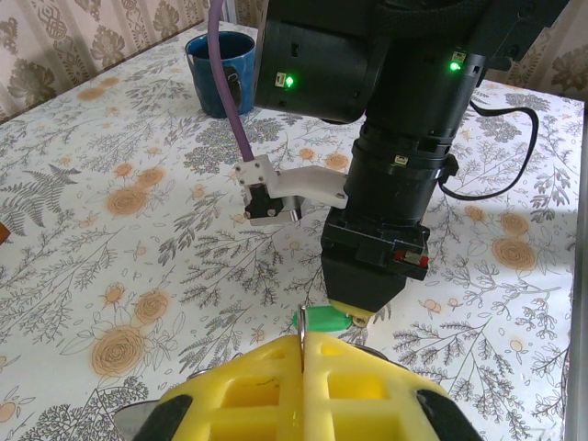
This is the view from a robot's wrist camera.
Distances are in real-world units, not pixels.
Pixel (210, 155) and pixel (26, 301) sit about 0.241 metres from each other.
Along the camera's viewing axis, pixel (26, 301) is 0.308 metres out.
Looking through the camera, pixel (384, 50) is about 0.173 metres away.
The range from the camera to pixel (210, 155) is 0.444 metres.
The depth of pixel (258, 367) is 0.073 metres.
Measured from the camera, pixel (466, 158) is 0.436 metres away.
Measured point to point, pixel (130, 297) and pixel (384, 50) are 0.278 metres apart.
